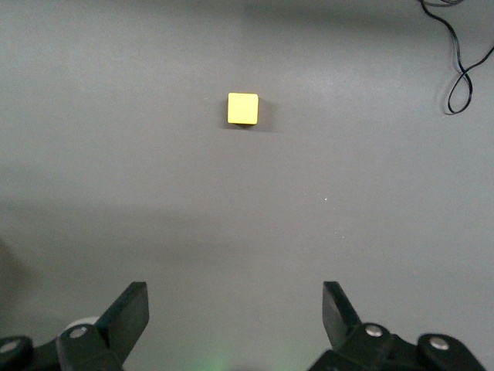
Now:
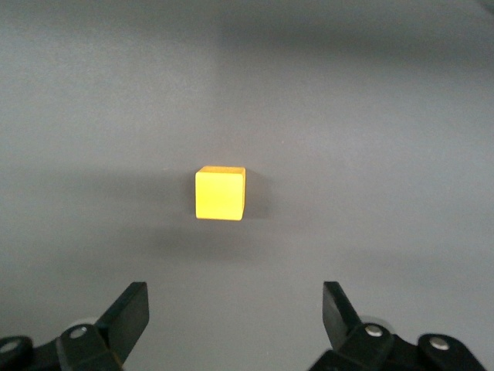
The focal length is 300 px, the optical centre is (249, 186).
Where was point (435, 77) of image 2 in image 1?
[379, 38]
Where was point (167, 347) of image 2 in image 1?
[201, 226]
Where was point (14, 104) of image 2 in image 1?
[109, 55]
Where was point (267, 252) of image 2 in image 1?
[271, 155]
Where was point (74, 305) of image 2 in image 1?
[139, 195]
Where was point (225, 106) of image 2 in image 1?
[246, 56]
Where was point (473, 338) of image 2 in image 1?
[410, 218]
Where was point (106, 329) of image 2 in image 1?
on the gripper
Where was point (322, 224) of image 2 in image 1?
[308, 136]
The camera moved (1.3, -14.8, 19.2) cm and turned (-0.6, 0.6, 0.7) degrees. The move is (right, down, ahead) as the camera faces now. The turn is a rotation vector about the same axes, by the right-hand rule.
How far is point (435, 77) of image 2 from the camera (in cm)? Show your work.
Match in image 1: (379, 38)
Lens distortion: small
With the camera's turn undone = (379, 38) rotated by (0.6, -0.6, -0.7) degrees = (374, 33)
Shift in x = 374 - 435 = -61 px
Pixels from centre = 374 - 249 = 125 px
Depth = (focal length * move right - pixels from centre * move ahead) / shift = (300 * 1.3 - 125 * 19.2) / (-61) = (390 - 2400) / (-61) = -2010 / (-61) = 33.0 cm
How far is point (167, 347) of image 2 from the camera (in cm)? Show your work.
Match in image 1: (201, 226)
Lens distortion: small
With the camera's turn undone = (201, 226) rotated by (0.6, -0.6, -0.7) degrees = (198, 223)
Shift in y = 223 - 347 = -124 px
Pixels from centre = 223 - 186 = 37 px
Depth = (focal length * move down - pixels from centre * move ahead) / shift = (300 * (-14.8) - 37 * 19.2) / (-124) = (-4440 - 710.4) / (-124) = -5150.4 / (-124) = 41.5 cm
